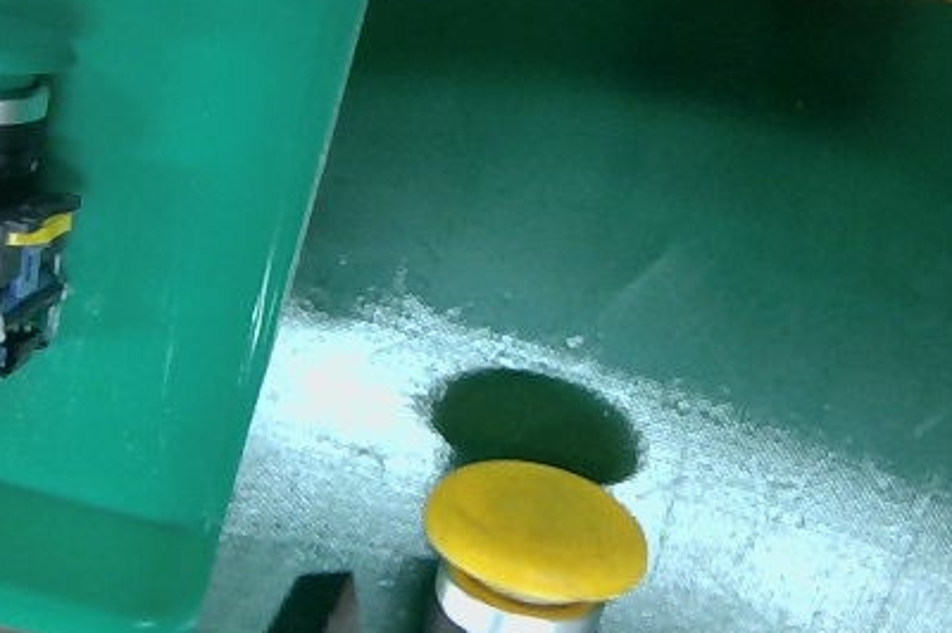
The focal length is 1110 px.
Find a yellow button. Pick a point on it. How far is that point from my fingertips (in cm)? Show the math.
Where the fingertips would meet: pixel (686, 591), depth: about 16.0 cm
Yellow button: pixel (543, 536), depth: about 18.2 cm
Ahead = object depth - fingertip depth = 18.2 - 16.0 = 2.2 cm
Right of the fingertips: about -2.2 cm
Down from the fingertips: about -0.1 cm
Straight-line distance = sqrt(ahead^2 + right^2 + down^2) = sqrt(2.2^2 + (-2.2)^2 + (-0.1)^2) = 3.1 cm
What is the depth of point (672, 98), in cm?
18.6
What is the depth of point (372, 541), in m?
0.202
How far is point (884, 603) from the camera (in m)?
0.202
